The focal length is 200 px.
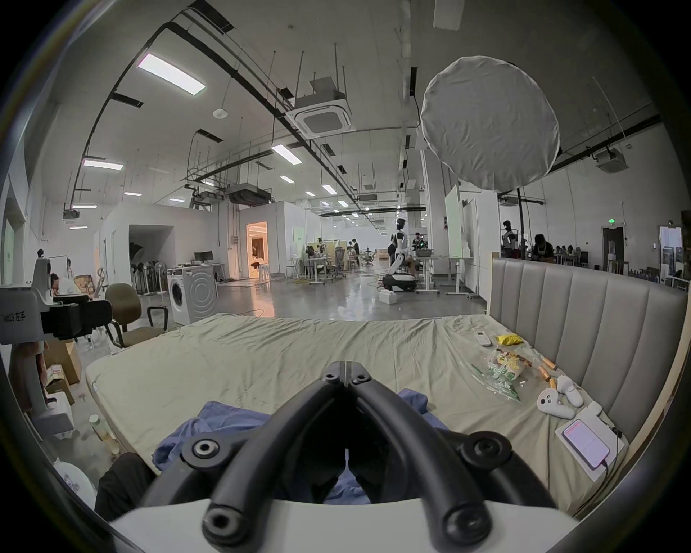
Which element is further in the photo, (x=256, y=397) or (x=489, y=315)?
(x=489, y=315)

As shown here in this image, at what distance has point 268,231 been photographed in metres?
7.450

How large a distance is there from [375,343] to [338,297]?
3275 millimetres

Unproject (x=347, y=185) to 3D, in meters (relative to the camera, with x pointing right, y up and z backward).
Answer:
(0.056, 3.760, -7.909)

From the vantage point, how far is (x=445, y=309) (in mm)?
2790

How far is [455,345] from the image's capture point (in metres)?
0.764

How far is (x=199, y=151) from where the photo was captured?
5.419 metres

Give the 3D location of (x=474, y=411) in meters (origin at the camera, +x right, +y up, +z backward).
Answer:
(0.338, -0.354, -0.389)

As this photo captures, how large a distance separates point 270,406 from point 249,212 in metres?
8.420

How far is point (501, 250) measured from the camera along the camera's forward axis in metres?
2.172

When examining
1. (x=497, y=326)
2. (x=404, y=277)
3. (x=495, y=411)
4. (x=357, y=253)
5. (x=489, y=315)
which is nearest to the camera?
(x=495, y=411)

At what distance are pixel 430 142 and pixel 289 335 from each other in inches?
56.26

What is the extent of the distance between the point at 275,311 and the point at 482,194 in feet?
12.871

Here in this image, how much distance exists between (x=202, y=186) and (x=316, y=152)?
4386 millimetres

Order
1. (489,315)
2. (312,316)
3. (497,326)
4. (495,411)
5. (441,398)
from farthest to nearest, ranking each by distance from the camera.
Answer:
(312,316), (489,315), (497,326), (441,398), (495,411)

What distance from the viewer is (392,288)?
4180 mm

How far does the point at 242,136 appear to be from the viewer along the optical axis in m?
5.248

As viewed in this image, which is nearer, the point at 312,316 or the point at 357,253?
the point at 312,316

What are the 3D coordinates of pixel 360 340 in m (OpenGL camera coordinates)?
(0.069, -0.300, -0.926)

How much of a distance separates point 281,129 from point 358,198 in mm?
4009

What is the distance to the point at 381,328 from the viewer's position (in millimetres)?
1066

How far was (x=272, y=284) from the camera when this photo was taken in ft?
20.340

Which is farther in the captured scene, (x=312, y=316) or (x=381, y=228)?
(x=381, y=228)
